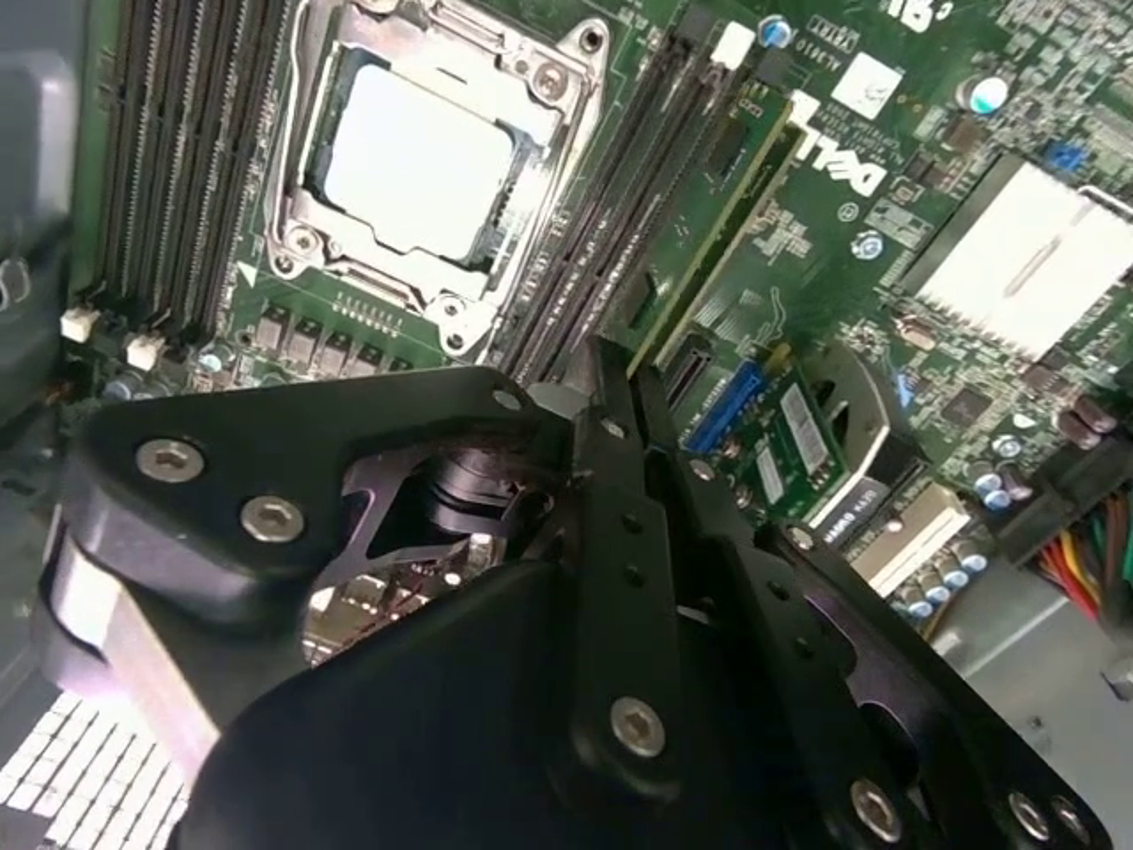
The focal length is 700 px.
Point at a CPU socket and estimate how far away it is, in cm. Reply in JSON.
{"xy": [434, 124], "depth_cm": 18.0}
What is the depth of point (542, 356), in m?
0.22
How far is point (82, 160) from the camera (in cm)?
19.8
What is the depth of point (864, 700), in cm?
10.0
